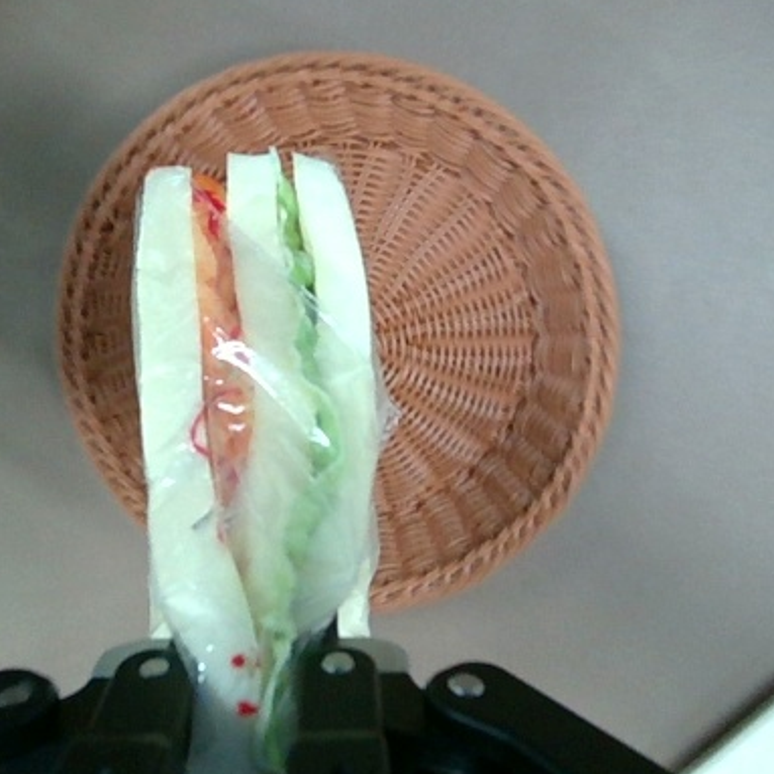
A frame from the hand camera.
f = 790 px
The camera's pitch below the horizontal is 74 deg.
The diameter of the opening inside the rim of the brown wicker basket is 10.6 inches.
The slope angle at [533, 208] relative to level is 60 deg.
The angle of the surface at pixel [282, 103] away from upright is 41 deg.
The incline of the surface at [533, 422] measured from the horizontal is 58 deg.
